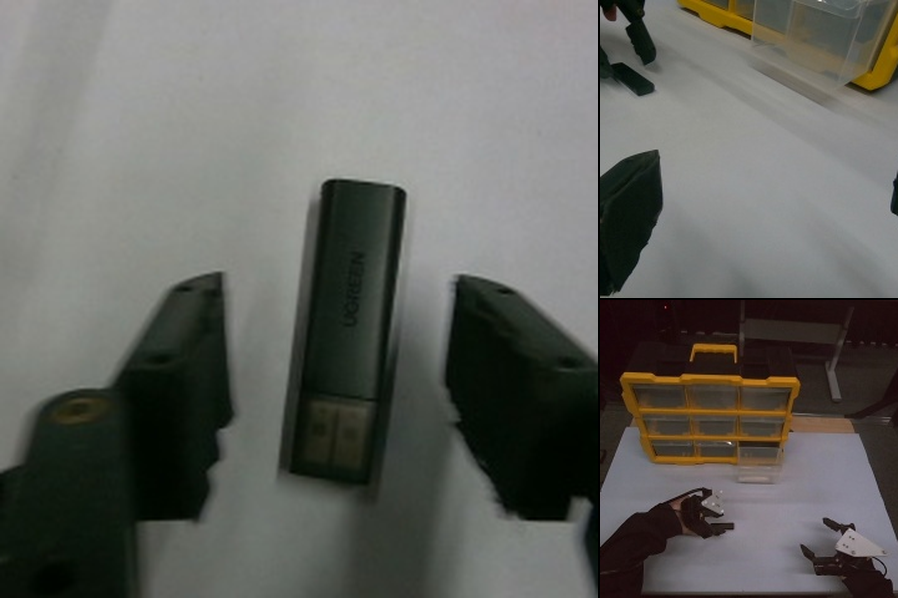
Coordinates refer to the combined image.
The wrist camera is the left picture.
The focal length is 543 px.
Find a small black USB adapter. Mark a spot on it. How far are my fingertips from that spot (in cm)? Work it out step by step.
Where the fingertips would meet: at (335, 335), depth ≈ 11.4 cm
Small black USB adapter: at (347, 327), depth ≈ 11.0 cm
Forward = object depth - fingertip depth = 11.0 - 11.4 = -0.4 cm
Right of the fingertips ≈ 0.2 cm
Down from the fingertips ≈ -0.2 cm
Straight-line distance = √(forward² + right² + down²) = √((-0.4)² + 0.2² + (-0.2)²) = 0.5 cm
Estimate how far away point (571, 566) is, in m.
0.105
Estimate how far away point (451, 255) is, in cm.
12.0
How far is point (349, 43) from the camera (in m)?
0.133
